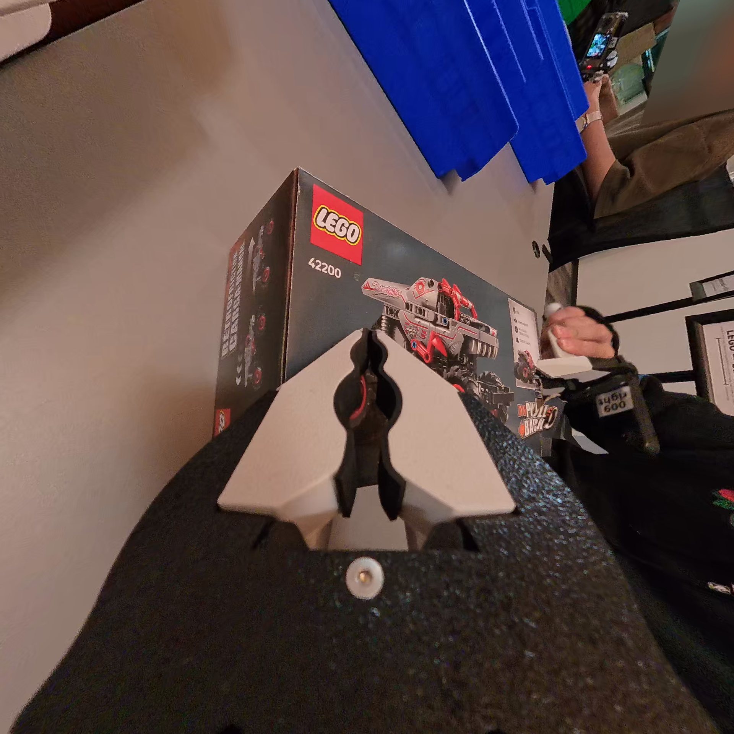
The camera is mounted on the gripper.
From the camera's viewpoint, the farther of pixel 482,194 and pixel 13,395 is pixel 482,194.
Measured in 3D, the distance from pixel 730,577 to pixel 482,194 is 0.545m.
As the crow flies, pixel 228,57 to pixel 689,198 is 1.363m.
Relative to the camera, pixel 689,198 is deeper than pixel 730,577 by 0.638m.
